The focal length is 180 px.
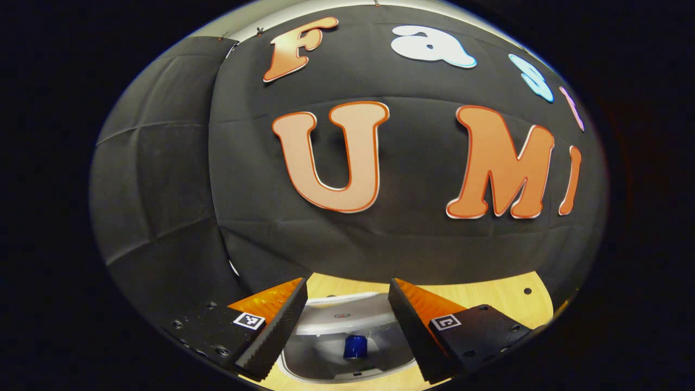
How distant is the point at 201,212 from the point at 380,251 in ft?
2.083

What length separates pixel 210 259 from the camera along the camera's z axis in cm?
47.0

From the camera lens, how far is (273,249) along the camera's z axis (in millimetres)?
585

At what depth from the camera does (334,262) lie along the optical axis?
588 mm

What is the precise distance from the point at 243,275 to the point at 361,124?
80.7 centimetres

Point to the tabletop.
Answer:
(488, 296)

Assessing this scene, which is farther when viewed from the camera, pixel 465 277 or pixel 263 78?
pixel 465 277

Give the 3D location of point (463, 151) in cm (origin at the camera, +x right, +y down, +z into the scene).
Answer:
(27.8, -12.6, 33.2)

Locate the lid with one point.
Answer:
(342, 315)

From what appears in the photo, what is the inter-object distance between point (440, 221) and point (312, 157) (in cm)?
39.8

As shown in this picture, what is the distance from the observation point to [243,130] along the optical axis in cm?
45.6

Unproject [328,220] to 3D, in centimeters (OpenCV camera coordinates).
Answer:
(-5.5, 7.5, 51.5)

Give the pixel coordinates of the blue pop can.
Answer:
[354,346]

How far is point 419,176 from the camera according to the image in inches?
15.41

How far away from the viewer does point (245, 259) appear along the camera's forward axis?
0.588 metres

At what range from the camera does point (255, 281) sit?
0.627m

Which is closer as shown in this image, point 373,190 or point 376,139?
point 376,139

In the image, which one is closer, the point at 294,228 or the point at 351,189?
the point at 351,189

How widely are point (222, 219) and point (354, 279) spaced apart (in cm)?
57.9

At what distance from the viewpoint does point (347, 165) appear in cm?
43.9
